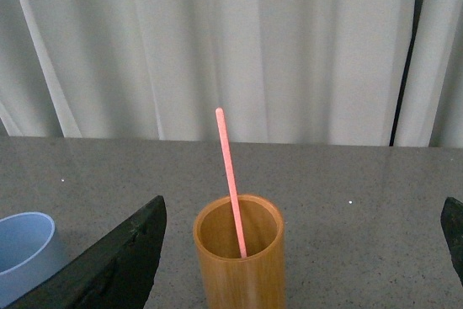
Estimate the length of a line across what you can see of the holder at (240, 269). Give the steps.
Actual size ≈ 7.4 cm
Edges: (199, 262), (284, 261)
Size in pixels = √((284 - 199)² + (262 - 261)²) = 85 px
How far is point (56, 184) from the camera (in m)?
0.55
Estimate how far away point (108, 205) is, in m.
0.51
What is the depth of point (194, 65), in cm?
59.8
